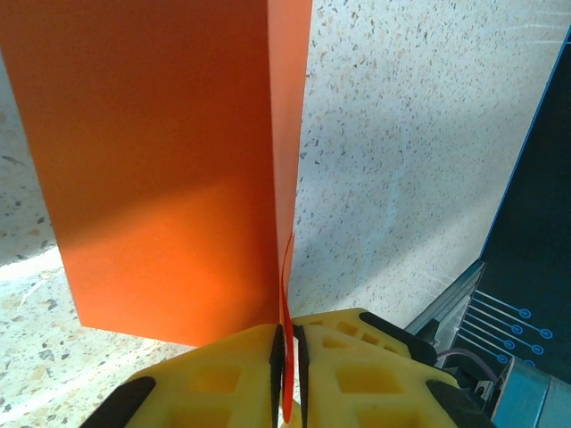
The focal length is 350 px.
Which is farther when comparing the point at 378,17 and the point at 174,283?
the point at 378,17

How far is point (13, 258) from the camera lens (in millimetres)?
91

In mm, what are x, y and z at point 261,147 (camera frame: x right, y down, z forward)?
(-8, -23, 123)

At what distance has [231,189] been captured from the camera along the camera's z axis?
121mm

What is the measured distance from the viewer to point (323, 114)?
0.520ft

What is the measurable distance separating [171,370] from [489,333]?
2.472ft

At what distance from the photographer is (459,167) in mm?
328

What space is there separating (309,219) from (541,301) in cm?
61.1

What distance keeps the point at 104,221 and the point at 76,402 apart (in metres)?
0.070

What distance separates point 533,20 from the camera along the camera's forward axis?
0.325m

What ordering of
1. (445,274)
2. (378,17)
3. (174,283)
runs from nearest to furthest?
(174,283)
(378,17)
(445,274)

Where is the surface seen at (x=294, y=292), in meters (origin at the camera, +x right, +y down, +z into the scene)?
(0.005, 0.045, 0.199)

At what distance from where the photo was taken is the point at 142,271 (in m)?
0.115

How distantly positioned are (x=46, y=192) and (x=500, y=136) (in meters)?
0.442

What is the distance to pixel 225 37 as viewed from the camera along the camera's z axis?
10.1 centimetres

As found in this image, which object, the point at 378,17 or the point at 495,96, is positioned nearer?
the point at 378,17

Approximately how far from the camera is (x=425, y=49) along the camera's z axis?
203 millimetres

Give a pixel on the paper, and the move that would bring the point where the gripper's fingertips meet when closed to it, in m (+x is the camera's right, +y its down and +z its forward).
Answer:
(169, 160), offset (-0.036, -0.050, 0.012)
